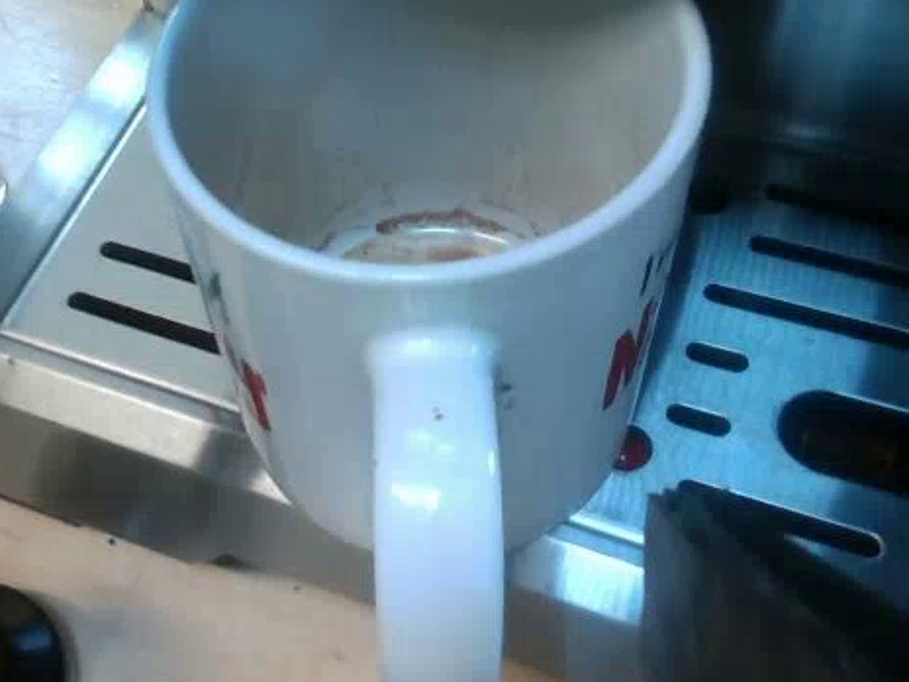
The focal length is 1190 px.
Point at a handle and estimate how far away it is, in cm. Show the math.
Pixel: (435, 449)
Endpoints: (374, 541), (501, 538)
Apparent size = √((501 - 374)² + (541 - 538)²) = 127 px
Physical size ≈ 1.6 cm
Distance from the camera = focal length × physical size / apparent size = 1190 × 1.6 / 127 = 15.0 cm
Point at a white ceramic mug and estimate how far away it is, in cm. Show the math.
Pixel: (449, 73)
Endpoints: (189, 252), (641, 365)
Apparent size = √((641 - 189)² + (365 - 252)²) = 466 px
Physical size ≈ 7.9 cm
Distance from the camera = focal length × physical size / apparent size = 1190 × 7.9 / 466 = 20.2 cm
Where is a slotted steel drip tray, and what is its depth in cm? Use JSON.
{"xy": [100, 424], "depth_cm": 26.2}
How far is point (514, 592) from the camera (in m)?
0.236
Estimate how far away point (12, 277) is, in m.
0.285
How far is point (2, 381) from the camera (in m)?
0.270
